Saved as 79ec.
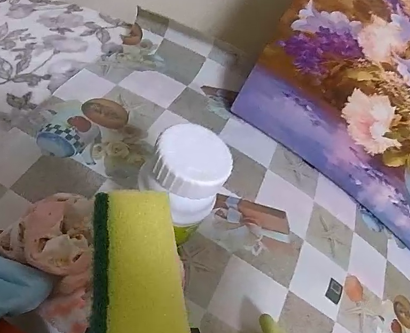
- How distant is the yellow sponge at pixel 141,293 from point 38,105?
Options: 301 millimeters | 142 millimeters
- 301 millimeters
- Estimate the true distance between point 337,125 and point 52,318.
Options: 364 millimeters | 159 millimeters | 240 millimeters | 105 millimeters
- 364 millimeters
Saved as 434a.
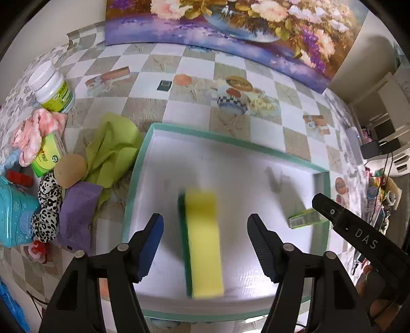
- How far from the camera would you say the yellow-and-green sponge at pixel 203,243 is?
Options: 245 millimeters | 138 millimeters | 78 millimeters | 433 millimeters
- 138 millimeters
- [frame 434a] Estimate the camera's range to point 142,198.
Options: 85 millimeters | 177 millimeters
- 177 millimeters
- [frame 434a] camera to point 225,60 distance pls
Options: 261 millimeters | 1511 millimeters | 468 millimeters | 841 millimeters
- 261 millimeters
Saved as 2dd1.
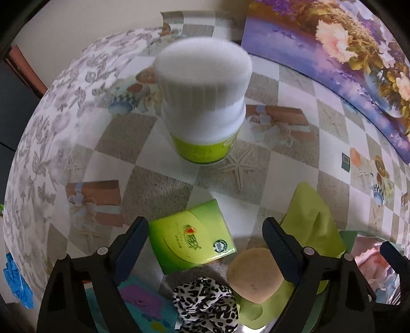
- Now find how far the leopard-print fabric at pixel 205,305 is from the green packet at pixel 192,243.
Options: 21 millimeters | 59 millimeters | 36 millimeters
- 59 millimeters
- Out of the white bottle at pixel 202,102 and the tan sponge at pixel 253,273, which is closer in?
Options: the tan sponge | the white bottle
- the white bottle
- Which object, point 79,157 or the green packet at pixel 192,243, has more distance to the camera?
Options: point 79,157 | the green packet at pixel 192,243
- point 79,157
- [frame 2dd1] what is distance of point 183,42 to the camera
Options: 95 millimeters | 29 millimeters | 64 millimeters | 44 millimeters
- 64 millimeters
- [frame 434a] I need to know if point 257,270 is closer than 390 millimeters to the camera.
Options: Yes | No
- Yes
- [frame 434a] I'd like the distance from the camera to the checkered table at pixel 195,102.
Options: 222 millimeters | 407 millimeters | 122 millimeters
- 222 millimeters
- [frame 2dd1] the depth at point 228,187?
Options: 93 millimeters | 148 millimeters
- 148 millimeters
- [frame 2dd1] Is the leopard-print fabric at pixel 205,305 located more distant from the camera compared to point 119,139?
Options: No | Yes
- No
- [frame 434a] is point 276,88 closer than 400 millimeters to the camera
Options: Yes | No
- Yes
